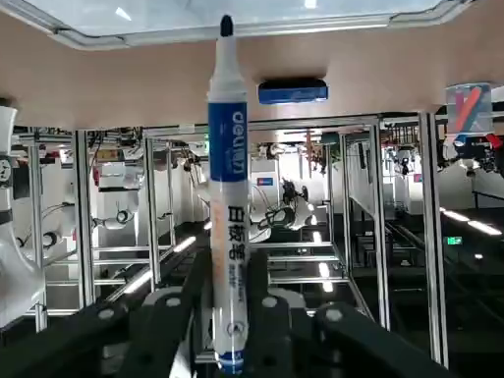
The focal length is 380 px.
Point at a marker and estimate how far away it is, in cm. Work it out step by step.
Pixel: (229, 202)
Edge pixels: (211, 194), (248, 194)
Apparent size = 248 − 211 = 37 px
True size ≈ 1.3 cm
Depth = focal length × true size ÷ apparent size = 380 × 1.3 ÷ 37 = 13.4 cm
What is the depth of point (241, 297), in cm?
13.9
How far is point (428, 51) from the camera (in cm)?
43.0
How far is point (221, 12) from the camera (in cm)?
26.6
